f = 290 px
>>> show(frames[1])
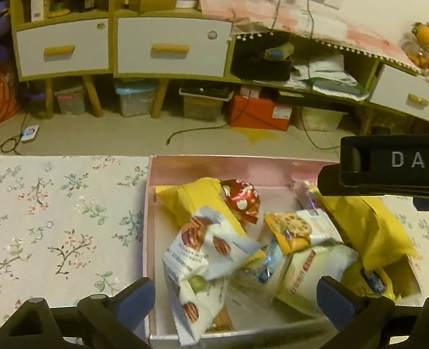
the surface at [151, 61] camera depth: 35 inches.
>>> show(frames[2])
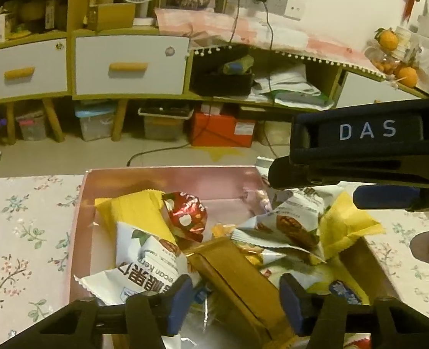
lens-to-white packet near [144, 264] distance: 6 inches.
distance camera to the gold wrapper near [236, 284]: 7 inches.
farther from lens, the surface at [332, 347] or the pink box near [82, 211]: The pink box near [82, 211].
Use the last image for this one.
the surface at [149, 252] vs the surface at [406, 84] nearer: The surface at [149, 252].
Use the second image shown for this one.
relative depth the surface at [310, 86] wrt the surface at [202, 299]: 32 inches.
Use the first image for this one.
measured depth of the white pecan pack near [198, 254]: 7 inches.
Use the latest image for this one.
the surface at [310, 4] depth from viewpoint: 41 inches.
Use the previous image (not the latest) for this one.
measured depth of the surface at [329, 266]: 9 inches.
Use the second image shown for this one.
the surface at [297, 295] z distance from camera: 4 inches.
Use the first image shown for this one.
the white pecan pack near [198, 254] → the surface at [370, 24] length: 52 inches.
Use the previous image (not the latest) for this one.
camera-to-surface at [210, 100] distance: 41 inches.
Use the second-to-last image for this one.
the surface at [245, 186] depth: 11 inches.
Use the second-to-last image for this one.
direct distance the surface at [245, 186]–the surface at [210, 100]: 31 inches.
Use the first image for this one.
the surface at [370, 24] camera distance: 41 inches.
